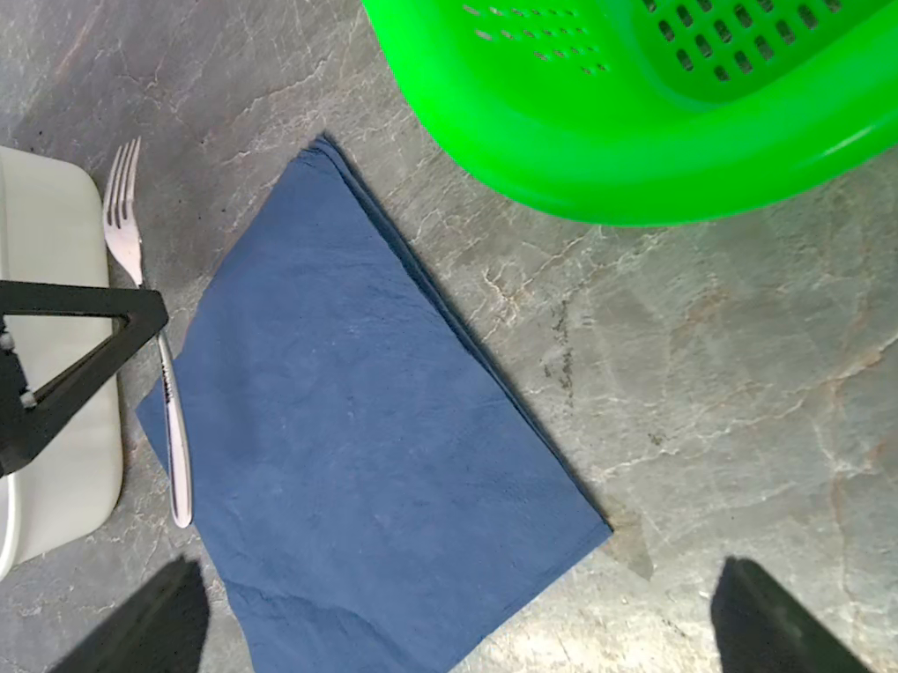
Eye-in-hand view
how far till the fingertips are even with the fork @ (123, 240)
Tell me briefly.
About 279 mm.
Along the gripper's pointing direction, how far is the fingertip plane from the white bin @ (5, 210)? Tell me briefly.
Roughly 246 mm.
Align with the fork @ (123, 240): left or right? Tell me briefly.
Confirmed: left.
need to line the fingers up with the white bin @ (5, 210), which way, left or right? Tell me briefly.
Looks like left.
